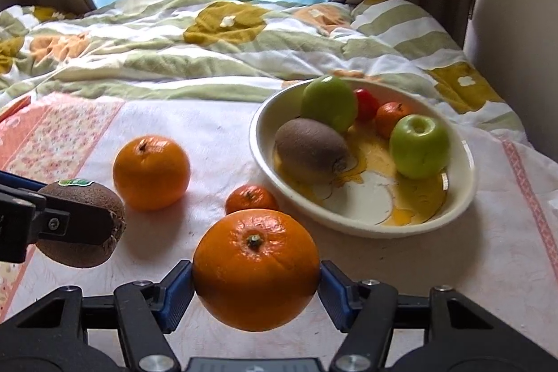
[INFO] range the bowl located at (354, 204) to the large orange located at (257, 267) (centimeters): 15.7
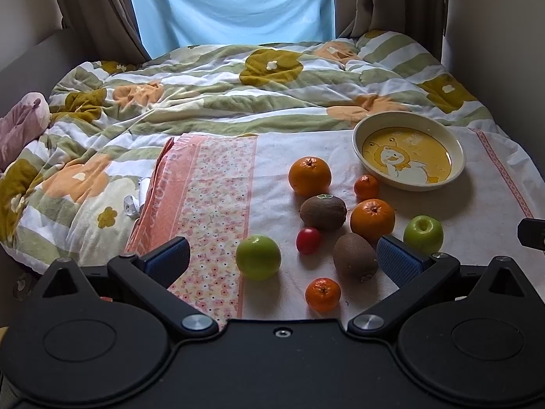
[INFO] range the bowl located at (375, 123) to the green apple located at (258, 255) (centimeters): 33.9
